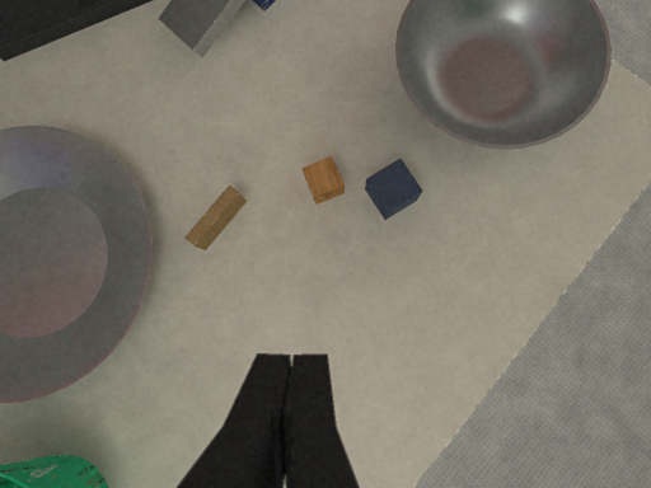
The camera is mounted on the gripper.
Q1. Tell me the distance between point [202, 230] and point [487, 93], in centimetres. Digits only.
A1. 25.2

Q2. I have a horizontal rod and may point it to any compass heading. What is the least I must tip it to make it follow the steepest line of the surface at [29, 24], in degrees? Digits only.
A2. 0

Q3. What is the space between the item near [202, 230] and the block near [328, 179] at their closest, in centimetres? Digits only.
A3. 5.1

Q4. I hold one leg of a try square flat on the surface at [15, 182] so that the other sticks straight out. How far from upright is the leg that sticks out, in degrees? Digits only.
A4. 20

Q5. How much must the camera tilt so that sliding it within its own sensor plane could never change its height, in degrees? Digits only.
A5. 9

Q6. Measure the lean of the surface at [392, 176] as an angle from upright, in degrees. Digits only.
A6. 90

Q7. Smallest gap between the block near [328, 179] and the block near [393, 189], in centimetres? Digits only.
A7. 1.7

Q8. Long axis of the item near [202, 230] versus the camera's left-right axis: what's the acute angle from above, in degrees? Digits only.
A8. 51

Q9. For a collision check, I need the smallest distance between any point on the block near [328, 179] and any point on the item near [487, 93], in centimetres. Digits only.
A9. 7.0

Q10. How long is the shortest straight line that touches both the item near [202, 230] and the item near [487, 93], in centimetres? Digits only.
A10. 14.4

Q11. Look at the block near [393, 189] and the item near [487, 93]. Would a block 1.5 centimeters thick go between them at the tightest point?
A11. yes

